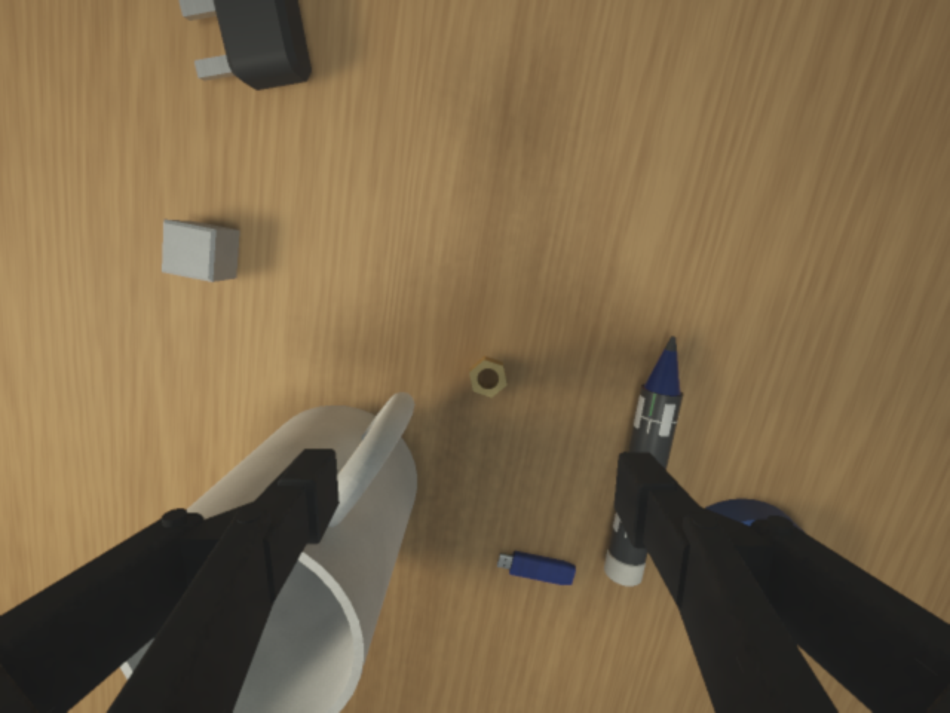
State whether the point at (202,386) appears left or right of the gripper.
Left.
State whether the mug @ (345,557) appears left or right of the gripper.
Left.
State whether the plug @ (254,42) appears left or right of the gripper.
Left.
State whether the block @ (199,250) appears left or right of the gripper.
Left.
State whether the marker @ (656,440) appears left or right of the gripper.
Right.
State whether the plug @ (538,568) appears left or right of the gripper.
Right.
